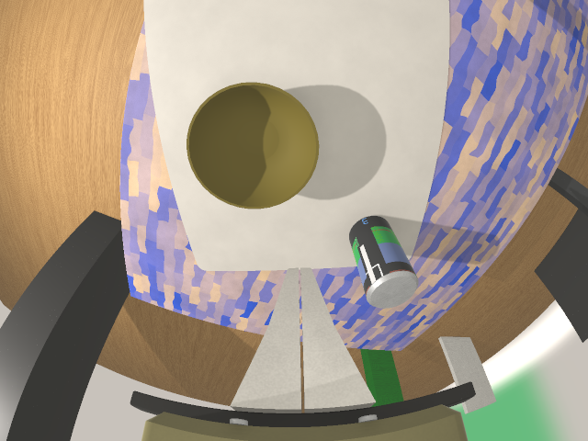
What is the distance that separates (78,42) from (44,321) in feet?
4.201

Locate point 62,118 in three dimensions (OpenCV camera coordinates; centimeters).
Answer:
(-125.8, -55.8, 85.2)

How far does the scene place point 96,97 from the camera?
0.834 m

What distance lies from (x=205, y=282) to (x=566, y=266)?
281.6 centimetres

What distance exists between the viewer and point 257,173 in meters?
0.304

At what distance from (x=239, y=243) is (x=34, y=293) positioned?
1.137 metres

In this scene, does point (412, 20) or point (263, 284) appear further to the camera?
point (263, 284)

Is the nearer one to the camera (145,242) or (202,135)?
(202,135)

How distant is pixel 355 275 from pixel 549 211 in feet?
6.967

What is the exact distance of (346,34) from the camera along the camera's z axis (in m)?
0.218

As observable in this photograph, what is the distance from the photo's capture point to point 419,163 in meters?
0.306

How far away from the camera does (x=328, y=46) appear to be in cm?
22.7

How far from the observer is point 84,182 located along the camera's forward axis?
1.076 m

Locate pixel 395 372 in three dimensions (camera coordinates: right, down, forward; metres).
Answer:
(0.696, 1.043, 1.387)

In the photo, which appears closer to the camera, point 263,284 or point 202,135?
point 202,135

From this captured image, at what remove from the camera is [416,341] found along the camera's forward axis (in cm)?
206.7

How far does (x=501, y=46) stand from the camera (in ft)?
0.652
